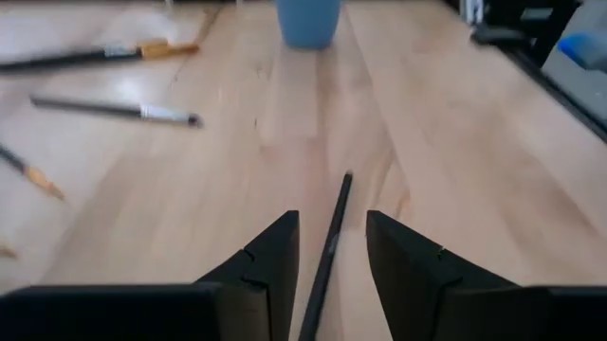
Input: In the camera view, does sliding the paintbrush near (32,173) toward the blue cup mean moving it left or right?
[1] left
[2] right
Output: [2] right
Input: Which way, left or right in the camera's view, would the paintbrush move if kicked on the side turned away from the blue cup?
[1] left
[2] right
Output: [2] right
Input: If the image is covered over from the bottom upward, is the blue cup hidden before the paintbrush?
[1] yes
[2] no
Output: [2] no
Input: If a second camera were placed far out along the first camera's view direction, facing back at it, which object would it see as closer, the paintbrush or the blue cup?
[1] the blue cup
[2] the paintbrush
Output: [1] the blue cup
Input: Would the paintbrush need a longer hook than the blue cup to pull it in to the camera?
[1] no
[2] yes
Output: [1] no
